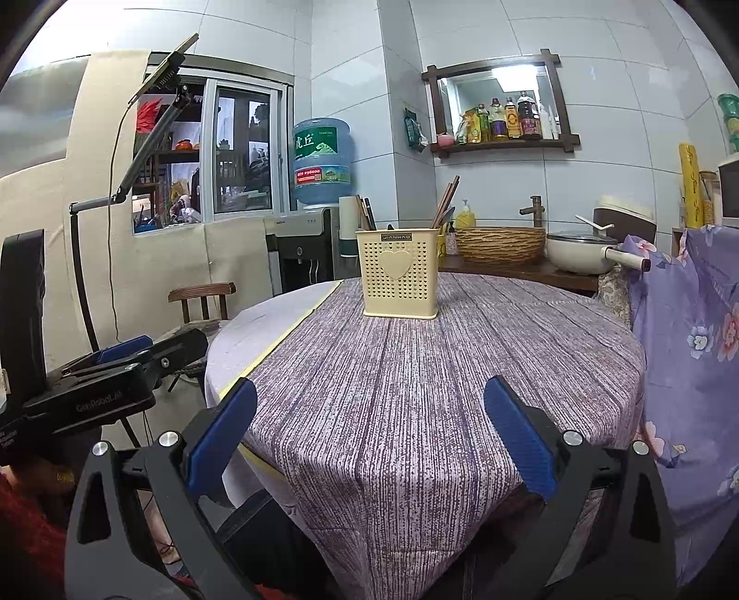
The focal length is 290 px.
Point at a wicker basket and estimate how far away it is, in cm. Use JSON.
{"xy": [398, 261], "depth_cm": 47.6}
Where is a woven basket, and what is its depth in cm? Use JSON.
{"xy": [481, 244], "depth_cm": 95.6}
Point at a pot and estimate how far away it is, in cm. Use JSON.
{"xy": [581, 253], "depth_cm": 70.4}
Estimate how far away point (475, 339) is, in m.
0.390
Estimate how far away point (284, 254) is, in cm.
121.8
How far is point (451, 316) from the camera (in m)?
0.490
